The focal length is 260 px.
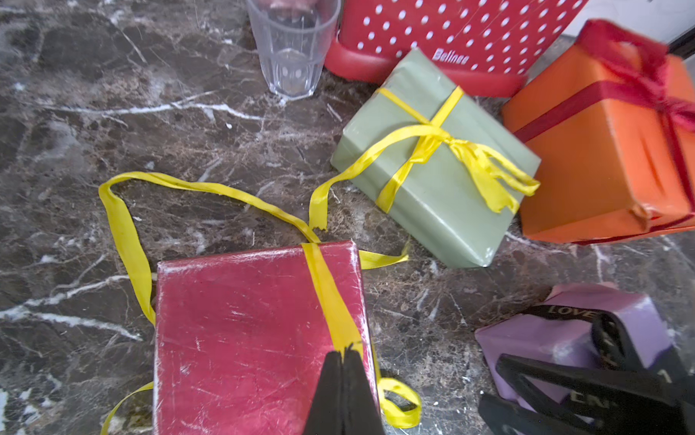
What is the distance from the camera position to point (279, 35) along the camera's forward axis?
220 millimetres

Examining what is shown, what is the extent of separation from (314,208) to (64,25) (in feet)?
1.04

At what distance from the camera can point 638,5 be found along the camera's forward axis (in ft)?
1.48

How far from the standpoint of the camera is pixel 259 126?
0.919 feet

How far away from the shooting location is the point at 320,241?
10.29 inches

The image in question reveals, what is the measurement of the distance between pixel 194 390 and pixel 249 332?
0.04m

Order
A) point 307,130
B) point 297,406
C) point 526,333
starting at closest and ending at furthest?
point 297,406 < point 526,333 < point 307,130

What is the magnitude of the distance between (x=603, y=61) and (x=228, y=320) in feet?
1.27

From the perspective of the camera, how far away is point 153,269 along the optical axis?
221 mm

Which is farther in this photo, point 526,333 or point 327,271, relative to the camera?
point 526,333

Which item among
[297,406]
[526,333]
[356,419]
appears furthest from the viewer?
[526,333]

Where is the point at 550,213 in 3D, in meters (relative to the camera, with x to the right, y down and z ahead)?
(0.221, -0.004, 0.287)

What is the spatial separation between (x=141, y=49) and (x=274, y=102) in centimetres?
14.8

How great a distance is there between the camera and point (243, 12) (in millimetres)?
316

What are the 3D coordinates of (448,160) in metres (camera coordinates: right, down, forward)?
(0.094, -0.050, 0.242)

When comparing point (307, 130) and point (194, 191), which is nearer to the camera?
point (194, 191)

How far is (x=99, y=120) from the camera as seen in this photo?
0.24 metres

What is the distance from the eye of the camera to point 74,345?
0.20 m

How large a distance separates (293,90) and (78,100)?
8.23 inches

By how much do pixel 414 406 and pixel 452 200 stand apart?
0.593 ft

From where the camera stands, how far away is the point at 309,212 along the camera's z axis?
0.27 metres

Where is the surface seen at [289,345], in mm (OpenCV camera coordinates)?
(-36, 75, 160)
